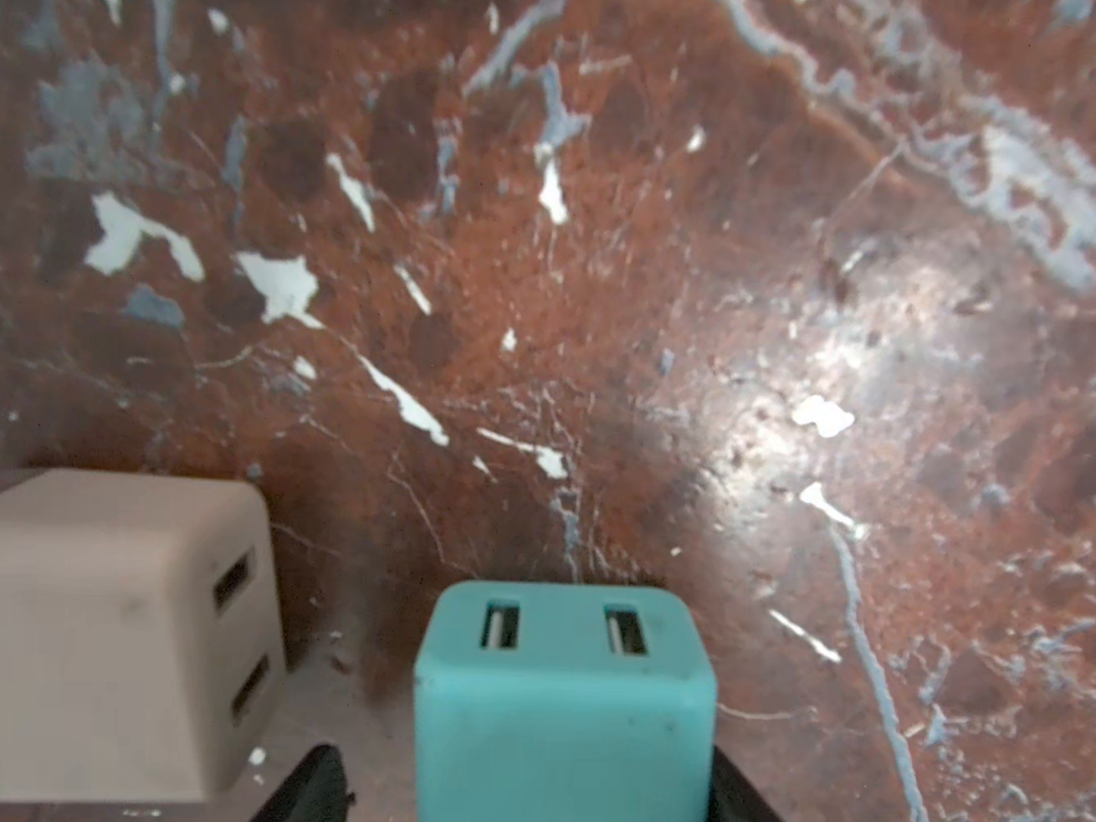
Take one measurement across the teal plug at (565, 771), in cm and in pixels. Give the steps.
Physical span ≈ 3.9 cm
Opposite edges: (416, 765), (711, 777)
Span in pixels = sqrt((711 - 416)^2 + (777 - 765)^2) = 295 px
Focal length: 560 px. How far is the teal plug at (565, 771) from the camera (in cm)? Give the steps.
Distance from the camera = focal length * physical span / span in pixels = 560 * 3.9 / 295 = 7.4 cm
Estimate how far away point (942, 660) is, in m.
0.10
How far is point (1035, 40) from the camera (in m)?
0.07
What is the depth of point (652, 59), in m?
0.07
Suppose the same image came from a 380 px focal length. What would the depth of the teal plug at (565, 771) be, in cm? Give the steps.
Distance from the camera = focal length * physical span / span in pixels = 380 * 3.9 / 295 = 5.0 cm
